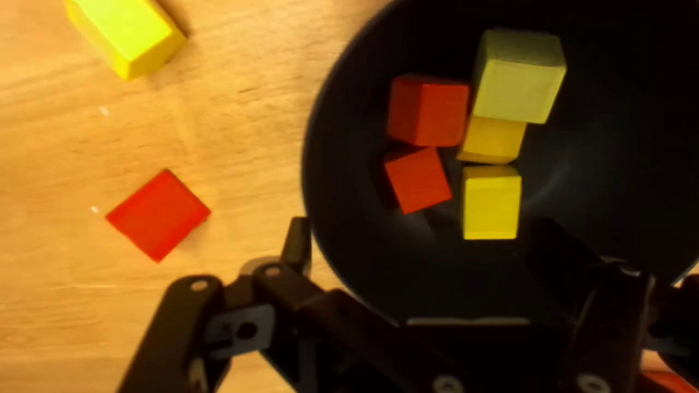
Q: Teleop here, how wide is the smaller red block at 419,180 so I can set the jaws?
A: 27 mm
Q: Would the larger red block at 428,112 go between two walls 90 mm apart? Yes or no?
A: Yes
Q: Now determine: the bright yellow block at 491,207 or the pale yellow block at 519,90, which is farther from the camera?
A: The bright yellow block
